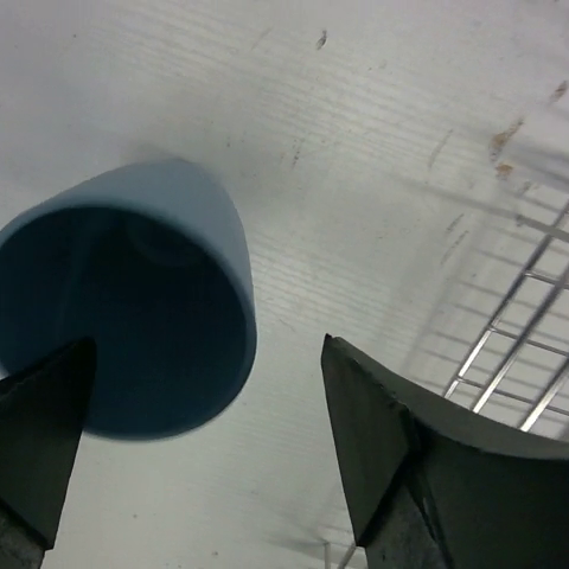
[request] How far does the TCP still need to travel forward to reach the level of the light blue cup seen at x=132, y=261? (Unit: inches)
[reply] 2.6in
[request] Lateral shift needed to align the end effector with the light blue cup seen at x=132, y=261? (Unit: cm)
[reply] Left by 3.5cm
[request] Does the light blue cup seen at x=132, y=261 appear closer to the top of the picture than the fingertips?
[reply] Yes
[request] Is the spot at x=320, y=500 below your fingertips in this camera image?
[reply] Yes
